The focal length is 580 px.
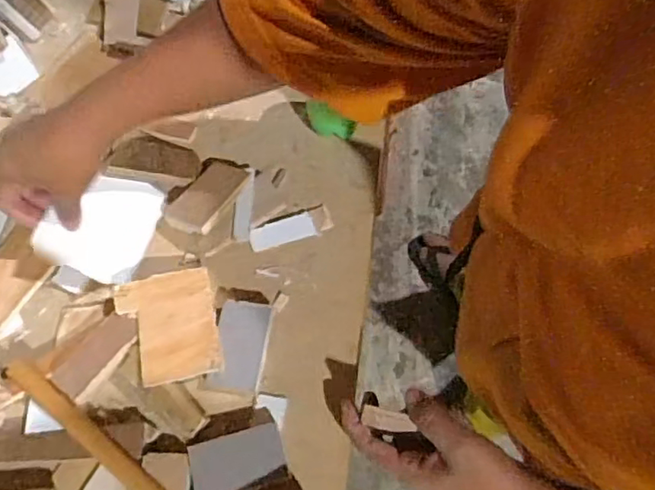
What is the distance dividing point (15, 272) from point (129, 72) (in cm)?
26.5

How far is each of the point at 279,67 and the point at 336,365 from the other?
0.252 meters

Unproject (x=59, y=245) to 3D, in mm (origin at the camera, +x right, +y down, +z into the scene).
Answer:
(-231, 0, 498)

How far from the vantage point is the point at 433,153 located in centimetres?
149.4

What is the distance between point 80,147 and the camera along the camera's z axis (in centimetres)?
41.0

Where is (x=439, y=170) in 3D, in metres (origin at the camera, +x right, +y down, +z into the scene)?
(0.288, -0.190, 1.485)

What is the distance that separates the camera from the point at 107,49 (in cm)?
62.7

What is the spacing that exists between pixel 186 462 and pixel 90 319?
163 millimetres

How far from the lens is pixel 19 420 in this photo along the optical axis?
501 mm

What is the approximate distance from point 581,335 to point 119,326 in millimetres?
369

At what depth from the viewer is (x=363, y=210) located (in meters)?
0.555

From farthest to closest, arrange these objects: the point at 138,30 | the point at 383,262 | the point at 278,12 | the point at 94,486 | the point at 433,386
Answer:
the point at 383,262, the point at 433,386, the point at 138,30, the point at 94,486, the point at 278,12

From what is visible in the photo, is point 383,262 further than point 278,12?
Yes

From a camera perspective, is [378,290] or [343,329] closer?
[343,329]

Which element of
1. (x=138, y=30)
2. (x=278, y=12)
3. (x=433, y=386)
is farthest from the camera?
(x=433, y=386)

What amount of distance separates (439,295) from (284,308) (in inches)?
35.32

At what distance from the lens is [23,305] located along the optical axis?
531 mm

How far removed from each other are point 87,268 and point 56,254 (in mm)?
29

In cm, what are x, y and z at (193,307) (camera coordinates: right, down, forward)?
(-11.7, 5.4, 50.5)

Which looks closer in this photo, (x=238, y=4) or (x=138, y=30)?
(x=238, y=4)

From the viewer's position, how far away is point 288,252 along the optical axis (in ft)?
1.785

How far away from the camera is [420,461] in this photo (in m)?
0.437

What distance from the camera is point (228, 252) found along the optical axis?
1.779ft
